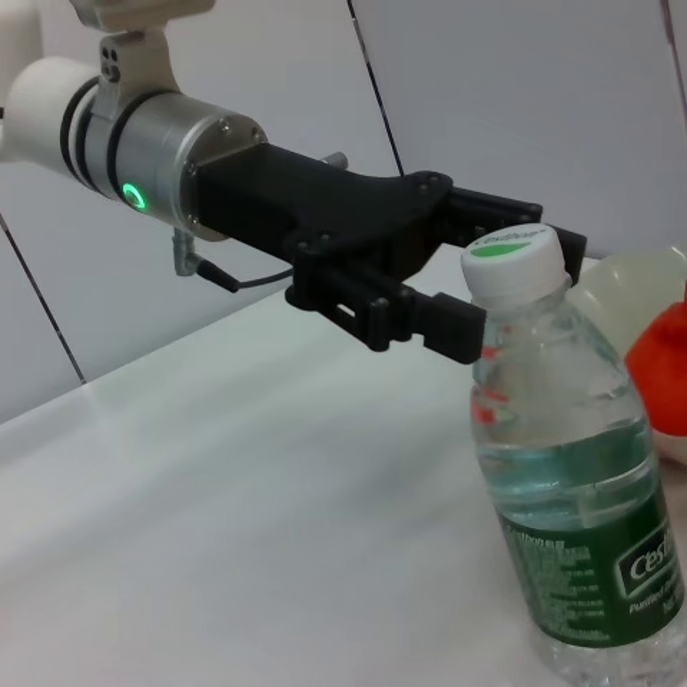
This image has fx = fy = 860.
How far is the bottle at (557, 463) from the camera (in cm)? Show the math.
Real size ≈ 5.8 cm
Opposite edges: (485, 480), (651, 443)
Size in pixels = sqrt((651 - 485)^2 + (480 - 443)^2) = 170 px
Distance = focal length * real size / size in pixels = 860 * 5.8 / 170 = 29.3 cm
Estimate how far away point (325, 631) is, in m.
0.419
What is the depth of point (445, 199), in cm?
35.3
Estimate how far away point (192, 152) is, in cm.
37.1
